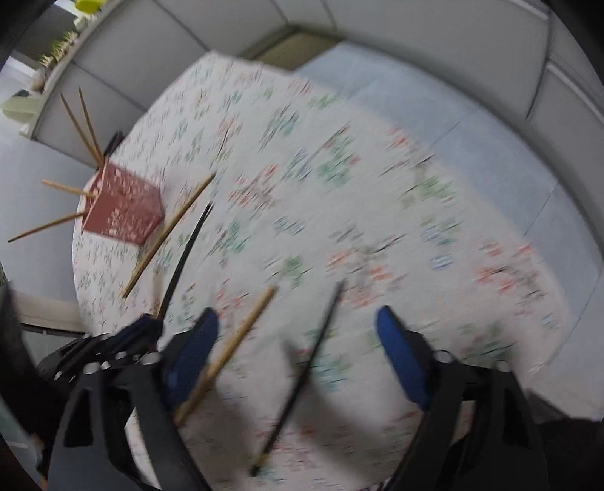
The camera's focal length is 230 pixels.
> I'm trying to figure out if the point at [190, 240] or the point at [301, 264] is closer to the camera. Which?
The point at [301, 264] is closer.
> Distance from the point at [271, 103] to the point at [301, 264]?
Around 18.3 cm.
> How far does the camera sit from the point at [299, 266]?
16.1 cm, roughly.
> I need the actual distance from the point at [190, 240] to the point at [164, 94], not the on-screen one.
My estimate is 46.9 cm.
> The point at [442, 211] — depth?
Around 12.5 cm.
